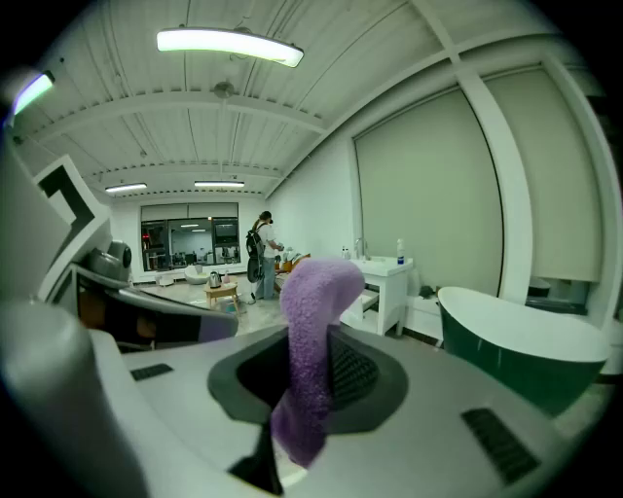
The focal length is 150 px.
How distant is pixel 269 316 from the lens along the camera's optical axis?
1.927 meters

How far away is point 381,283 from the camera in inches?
41.32

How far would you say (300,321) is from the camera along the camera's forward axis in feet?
0.280

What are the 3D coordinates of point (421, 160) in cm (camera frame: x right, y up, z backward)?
(111.7, 93.5, -116.5)

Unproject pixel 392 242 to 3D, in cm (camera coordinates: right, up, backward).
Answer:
(92.0, 9.5, -158.1)

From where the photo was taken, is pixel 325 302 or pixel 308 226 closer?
pixel 325 302

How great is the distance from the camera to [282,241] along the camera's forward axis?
3.961 metres

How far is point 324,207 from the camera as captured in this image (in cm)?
234.1

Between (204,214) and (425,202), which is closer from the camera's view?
(425,202)

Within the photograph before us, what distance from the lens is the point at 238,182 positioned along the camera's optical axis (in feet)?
10.220

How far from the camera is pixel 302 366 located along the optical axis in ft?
0.268

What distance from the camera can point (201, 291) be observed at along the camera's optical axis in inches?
112.71

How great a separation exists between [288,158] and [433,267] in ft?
10.685

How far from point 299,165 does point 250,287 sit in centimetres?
299.6

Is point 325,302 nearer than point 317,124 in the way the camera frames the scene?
Yes

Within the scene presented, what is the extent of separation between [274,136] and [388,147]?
1.869 meters

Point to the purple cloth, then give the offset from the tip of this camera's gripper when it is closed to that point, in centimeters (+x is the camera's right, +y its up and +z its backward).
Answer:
[310,341], offset (0.5, -0.2, 2.5)

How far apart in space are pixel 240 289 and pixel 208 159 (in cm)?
293.4
